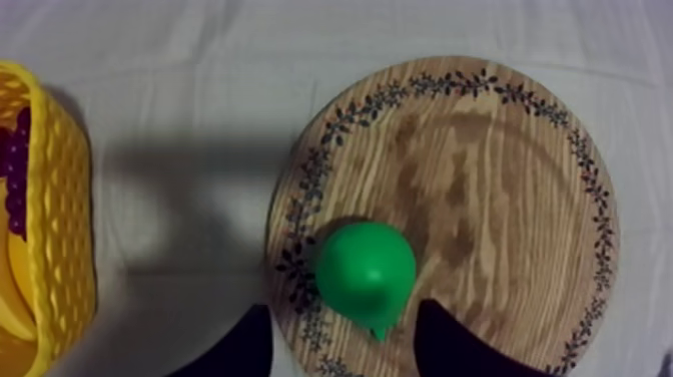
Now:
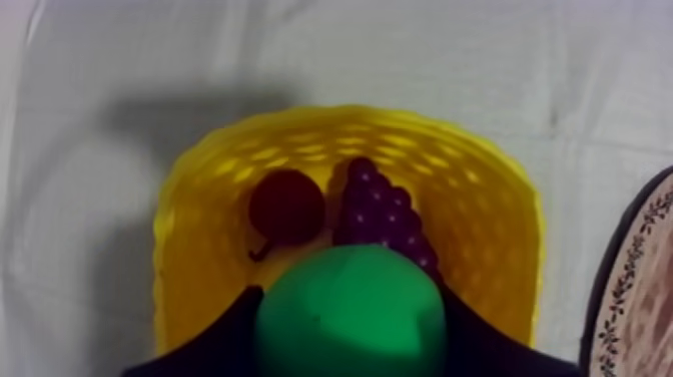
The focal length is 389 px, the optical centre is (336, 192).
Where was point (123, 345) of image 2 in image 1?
out of view
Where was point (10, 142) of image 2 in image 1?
out of view
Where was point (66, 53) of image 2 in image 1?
out of view
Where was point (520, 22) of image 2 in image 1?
out of view
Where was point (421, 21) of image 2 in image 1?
[92, 18]
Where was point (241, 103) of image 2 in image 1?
out of view
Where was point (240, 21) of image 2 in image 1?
out of view
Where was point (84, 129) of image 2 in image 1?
out of view
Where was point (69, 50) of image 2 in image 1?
out of view
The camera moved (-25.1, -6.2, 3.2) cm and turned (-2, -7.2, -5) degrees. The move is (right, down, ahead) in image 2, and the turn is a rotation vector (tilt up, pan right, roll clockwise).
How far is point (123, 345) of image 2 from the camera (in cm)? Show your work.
Same point in image 1: out of view, so can't triangulate
Depth ≈ 28.7 cm
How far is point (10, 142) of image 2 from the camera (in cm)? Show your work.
Same point in image 1: out of view, so can't triangulate
Depth ≈ 29.2 cm
